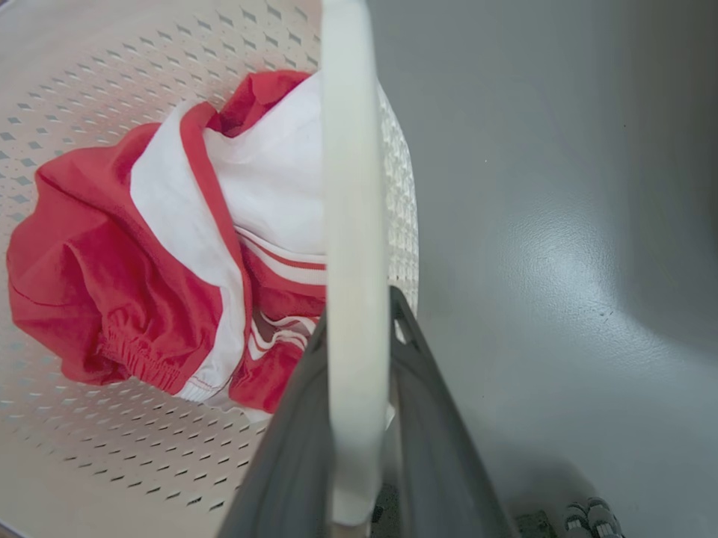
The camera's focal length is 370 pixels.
Prompt: Is the distance from the camera to the point at <400, 24> greater than the distance to the point at <76, 365>?
A: No B: Yes
Response: B

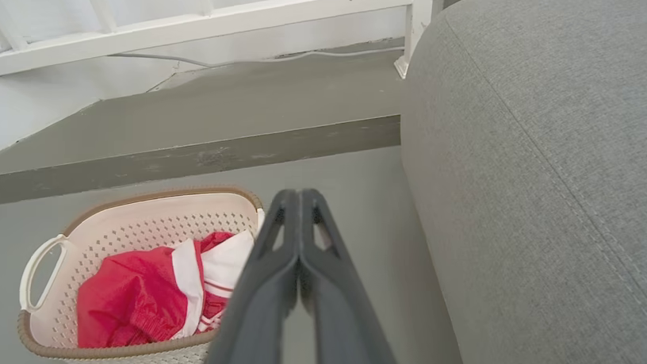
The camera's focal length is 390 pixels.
Prompt: Is the distance from the camera to the point at <151, 307> greater than the distance to the point at <243, 162>?
A: Yes B: No
Response: B

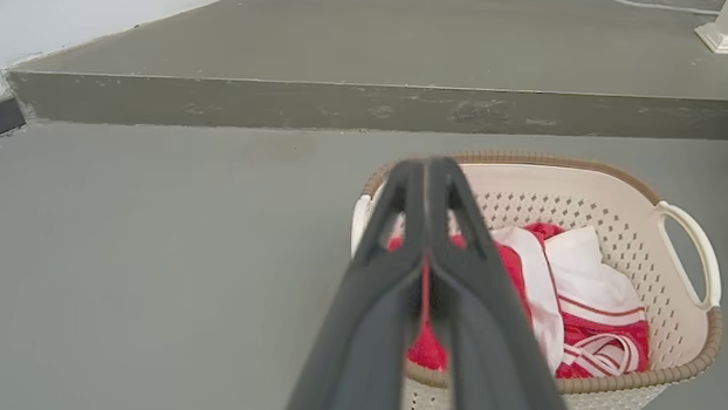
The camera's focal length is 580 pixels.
Prompt: Is the distance from the camera to the point at <554, 166> greater than the distance to the point at <320, 57>?
A: Yes B: No
Response: B

